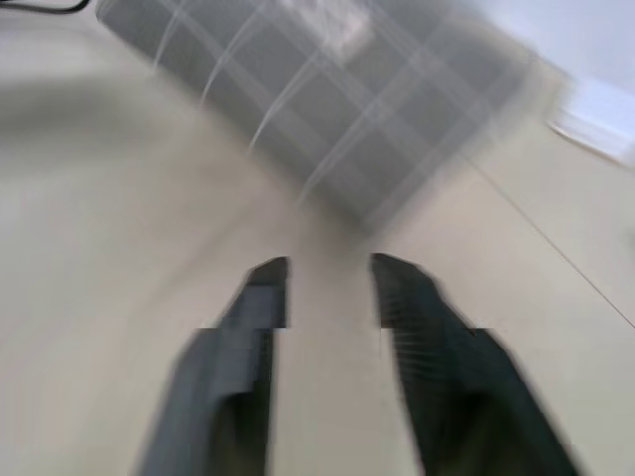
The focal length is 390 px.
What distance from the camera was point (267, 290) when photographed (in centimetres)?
8.2

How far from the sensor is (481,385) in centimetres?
6.2

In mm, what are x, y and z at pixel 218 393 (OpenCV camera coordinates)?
(-15, 24, 61)

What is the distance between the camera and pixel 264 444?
2.61 inches

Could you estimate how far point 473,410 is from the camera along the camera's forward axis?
0.207ft

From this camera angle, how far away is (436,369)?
68mm

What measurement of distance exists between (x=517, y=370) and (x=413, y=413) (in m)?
0.021

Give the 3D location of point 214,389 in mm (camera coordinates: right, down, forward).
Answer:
(-15, 24, 61)

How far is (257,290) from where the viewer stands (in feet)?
0.270

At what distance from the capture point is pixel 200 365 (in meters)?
0.065

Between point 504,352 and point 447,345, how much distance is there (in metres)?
0.010

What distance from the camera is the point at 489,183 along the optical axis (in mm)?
335

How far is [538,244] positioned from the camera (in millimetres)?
296

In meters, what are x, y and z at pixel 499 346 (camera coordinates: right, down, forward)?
(0.033, 0.019, 0.068)
